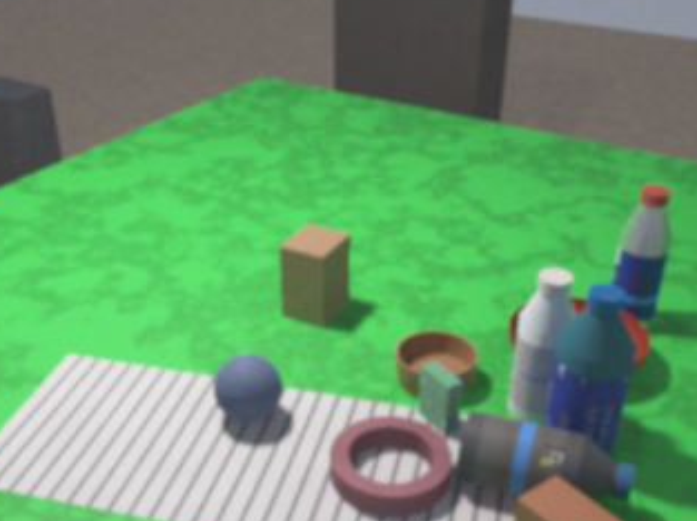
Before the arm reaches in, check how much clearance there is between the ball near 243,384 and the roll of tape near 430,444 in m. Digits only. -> 0.071
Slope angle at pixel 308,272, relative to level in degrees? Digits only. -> 90
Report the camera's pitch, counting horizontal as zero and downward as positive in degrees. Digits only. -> 28
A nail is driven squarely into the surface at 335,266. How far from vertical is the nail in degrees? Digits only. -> 89
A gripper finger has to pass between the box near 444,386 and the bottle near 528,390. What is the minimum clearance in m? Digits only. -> 0.060
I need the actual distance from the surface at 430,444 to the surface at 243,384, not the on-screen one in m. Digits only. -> 0.181
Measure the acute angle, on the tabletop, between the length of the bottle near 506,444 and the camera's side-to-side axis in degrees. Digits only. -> 20
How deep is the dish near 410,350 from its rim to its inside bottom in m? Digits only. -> 0.026
